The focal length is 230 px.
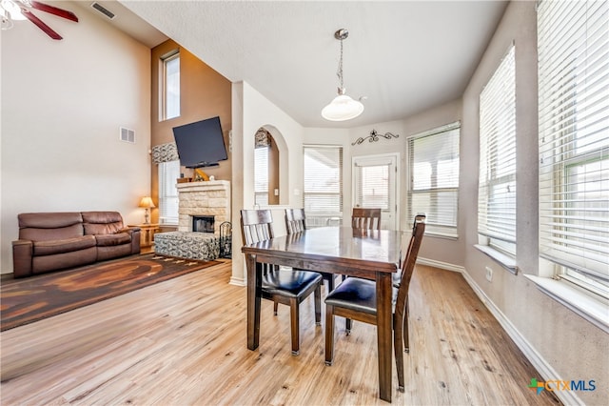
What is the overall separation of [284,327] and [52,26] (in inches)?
264

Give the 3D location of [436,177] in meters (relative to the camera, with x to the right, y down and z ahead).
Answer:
(2.24, -0.43, 3.87)

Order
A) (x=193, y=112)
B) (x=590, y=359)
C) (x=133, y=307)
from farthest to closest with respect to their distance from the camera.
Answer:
1. (x=193, y=112)
2. (x=133, y=307)
3. (x=590, y=359)

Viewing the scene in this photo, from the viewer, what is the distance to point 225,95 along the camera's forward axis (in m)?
4.95

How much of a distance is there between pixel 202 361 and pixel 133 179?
18.4 ft

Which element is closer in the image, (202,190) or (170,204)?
(202,190)

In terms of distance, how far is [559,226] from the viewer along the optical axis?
54.6 inches

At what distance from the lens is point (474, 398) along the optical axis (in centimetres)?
122

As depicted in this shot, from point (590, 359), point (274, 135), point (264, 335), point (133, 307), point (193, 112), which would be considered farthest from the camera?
point (193, 112)

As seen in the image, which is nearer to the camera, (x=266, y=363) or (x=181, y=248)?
(x=266, y=363)

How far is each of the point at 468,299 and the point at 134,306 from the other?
358cm

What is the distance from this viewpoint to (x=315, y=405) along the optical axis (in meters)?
1.19

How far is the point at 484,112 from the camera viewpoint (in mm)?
2611

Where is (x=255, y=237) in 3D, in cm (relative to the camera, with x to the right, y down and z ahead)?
(-42, 30, 196)

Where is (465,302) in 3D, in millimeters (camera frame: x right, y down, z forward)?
(1732, 1068, 2439)

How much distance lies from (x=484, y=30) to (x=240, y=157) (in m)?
2.92

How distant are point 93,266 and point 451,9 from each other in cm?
581

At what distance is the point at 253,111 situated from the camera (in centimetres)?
328

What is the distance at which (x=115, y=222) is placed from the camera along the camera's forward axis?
4.85 meters

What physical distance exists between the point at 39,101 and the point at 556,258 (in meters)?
7.17

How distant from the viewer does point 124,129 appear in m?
5.38

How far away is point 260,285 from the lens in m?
1.69
